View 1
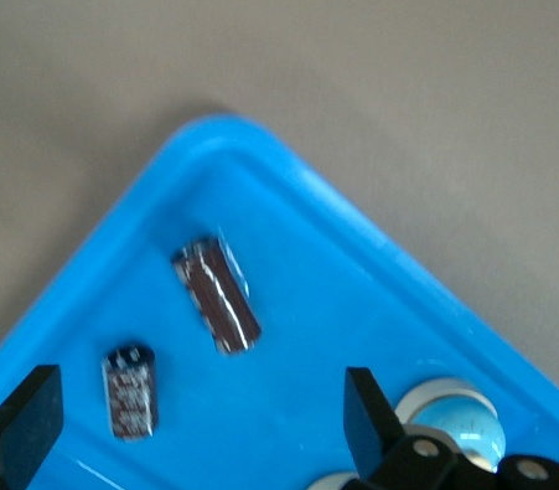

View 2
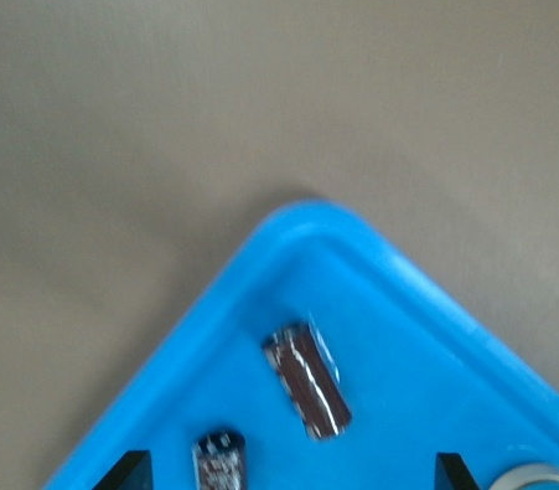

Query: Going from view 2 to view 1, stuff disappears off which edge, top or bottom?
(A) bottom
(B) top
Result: B
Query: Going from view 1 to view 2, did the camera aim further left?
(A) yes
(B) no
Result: A
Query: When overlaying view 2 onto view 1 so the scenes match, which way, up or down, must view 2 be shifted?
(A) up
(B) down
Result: A
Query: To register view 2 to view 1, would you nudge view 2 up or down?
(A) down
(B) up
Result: B
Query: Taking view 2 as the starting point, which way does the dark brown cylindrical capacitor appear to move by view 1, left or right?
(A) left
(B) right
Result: A
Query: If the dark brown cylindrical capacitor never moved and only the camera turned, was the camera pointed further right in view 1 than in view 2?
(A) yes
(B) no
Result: A
